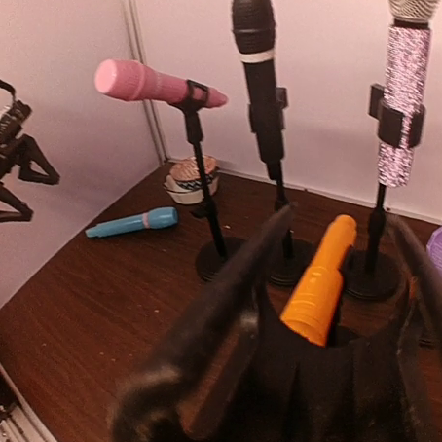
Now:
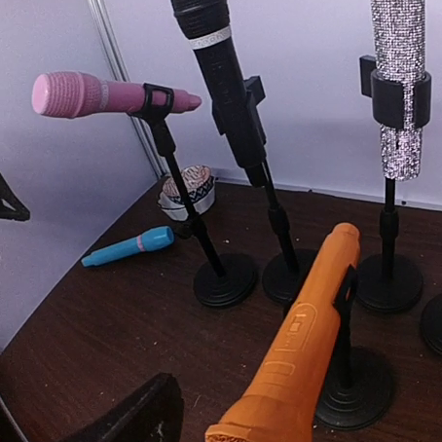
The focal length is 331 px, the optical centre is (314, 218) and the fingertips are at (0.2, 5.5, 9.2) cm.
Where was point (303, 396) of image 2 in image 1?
[317, 323]
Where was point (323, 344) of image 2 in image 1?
[332, 294]
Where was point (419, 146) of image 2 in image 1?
[410, 162]
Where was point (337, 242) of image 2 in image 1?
[340, 227]
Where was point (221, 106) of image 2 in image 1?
[256, 109]
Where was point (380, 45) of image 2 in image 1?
[390, 82]
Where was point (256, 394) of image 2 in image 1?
[289, 319]
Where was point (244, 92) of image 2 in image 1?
[277, 101]
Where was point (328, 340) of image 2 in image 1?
[336, 292]
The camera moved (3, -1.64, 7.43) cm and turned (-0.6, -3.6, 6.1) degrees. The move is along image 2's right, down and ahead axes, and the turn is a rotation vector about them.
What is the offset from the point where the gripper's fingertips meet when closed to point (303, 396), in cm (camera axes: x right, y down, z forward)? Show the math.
In image 1: (317, 323)
Lens distortion: too large to triangulate
Depth by eye ≈ 13.9 cm
Right of the camera ≈ -0.5 cm
Down from the camera ≈ 8.3 cm
From the fingertips = (right, down, depth) − fingertips = (-0.5, 8.3, 13.9) − (0.2, 5.5, 9.2) = (-0.7, 2.8, 4.7) cm
Is that point where the fingertips would close? no
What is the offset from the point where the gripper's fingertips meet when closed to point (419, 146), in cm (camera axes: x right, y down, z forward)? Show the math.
In image 1: (410, 162)
Lens distortion: small
Without the rotation = (410, 162) rotated by (0.6, 3.6, -6.1) degrees = (426, 146)
Shift in x = 426 − 419 = 7 px, too small to triangulate
Depth by eye ≈ 27.8 cm
Right of the camera ≈ 9.3 cm
Down from the camera ≈ -6.4 cm
From the fingertips = (right, down, depth) − fingertips = (9.3, -6.4, 27.8) − (0.2, 5.5, 9.2) = (9.1, -11.9, 18.6) cm
Is that point where the fingertips would close? no
